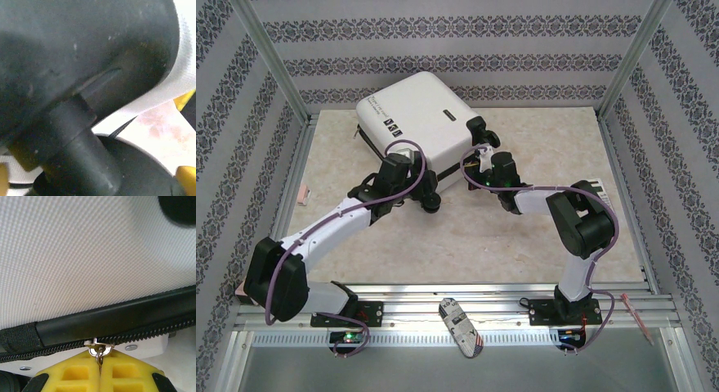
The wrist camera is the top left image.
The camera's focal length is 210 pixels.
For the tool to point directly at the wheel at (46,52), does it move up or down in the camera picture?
up

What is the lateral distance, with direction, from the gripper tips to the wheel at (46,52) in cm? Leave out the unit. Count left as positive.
+1.2

